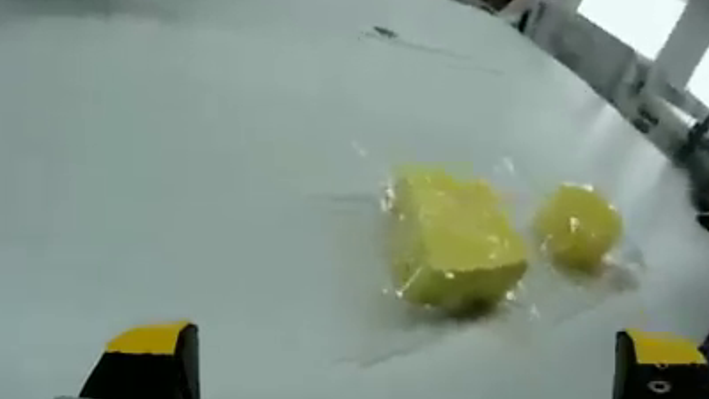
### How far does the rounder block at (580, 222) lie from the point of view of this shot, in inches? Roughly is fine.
11 in

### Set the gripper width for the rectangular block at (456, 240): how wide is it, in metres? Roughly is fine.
0.08 m

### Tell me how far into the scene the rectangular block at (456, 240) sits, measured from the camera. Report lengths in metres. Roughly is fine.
0.21 m

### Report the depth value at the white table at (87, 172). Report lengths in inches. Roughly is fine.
7 in

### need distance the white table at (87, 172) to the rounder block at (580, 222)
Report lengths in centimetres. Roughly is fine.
36 cm

